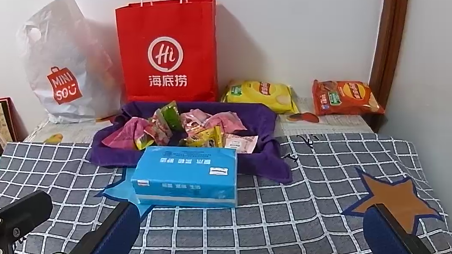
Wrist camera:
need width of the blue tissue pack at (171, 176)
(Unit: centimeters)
9.3 centimeters

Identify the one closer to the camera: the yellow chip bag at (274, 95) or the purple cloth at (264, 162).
the purple cloth

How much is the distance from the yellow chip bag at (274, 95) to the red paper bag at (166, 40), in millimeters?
292 millimeters

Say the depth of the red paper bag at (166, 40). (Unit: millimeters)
542 millimeters

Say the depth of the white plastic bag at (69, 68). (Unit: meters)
0.497 meters

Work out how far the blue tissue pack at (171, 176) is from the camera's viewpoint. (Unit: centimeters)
36.2 centimeters

